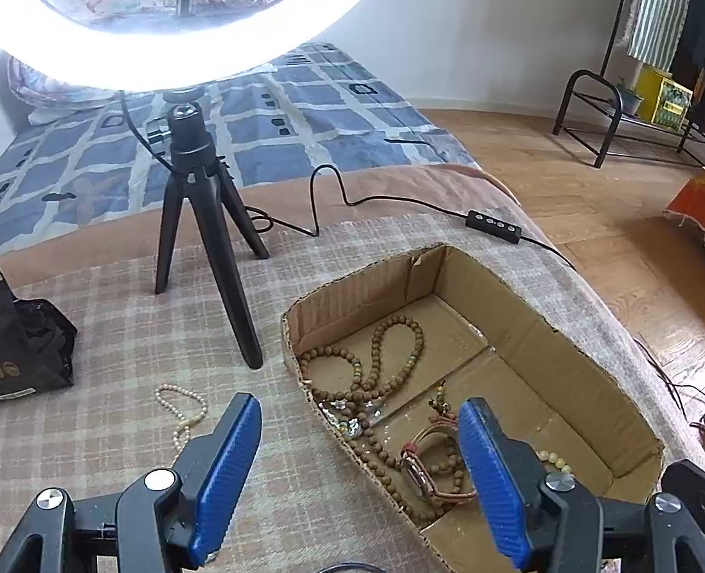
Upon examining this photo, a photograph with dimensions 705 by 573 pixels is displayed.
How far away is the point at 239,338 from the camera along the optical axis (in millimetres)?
307

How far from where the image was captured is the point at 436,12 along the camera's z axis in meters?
1.33

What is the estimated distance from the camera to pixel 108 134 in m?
0.65

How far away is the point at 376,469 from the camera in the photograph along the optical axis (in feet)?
0.81

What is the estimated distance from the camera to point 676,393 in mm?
675

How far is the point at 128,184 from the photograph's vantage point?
0.52m

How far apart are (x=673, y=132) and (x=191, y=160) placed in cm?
239.1

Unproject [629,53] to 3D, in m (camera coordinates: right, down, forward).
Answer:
(1.208, -1.043, 1.193)

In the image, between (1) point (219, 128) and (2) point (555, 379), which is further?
(1) point (219, 128)

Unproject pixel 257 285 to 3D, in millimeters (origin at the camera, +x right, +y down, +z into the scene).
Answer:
(-91, -1, 372)

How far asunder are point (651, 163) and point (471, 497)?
7.669ft

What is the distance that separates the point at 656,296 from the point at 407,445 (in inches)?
42.44

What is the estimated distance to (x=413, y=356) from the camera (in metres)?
0.31

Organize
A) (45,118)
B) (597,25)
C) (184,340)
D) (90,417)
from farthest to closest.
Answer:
(597,25), (45,118), (184,340), (90,417)

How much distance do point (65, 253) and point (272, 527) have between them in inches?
15.37

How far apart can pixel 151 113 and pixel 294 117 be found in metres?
0.33

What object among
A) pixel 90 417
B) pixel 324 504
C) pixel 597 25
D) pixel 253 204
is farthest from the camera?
pixel 597 25

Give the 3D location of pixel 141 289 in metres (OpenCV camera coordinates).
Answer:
(-0.212, 0.001, 0.357)

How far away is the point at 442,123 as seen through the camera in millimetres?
1550

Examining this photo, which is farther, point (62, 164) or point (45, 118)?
point (45, 118)

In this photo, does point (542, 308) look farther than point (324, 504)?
Yes

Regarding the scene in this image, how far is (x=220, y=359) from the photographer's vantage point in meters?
0.31

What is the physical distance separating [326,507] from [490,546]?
113 millimetres
